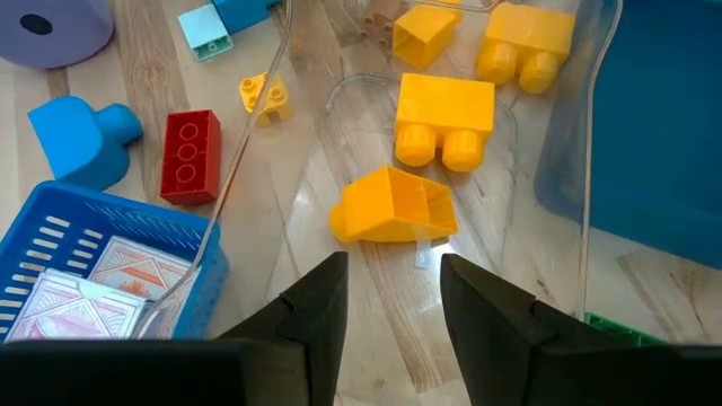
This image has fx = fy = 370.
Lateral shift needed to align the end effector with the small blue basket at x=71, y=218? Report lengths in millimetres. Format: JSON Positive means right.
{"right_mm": -188}
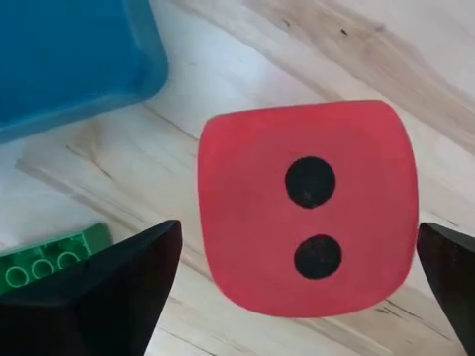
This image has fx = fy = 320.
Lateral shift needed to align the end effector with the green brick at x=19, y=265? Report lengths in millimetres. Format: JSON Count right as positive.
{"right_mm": -158}
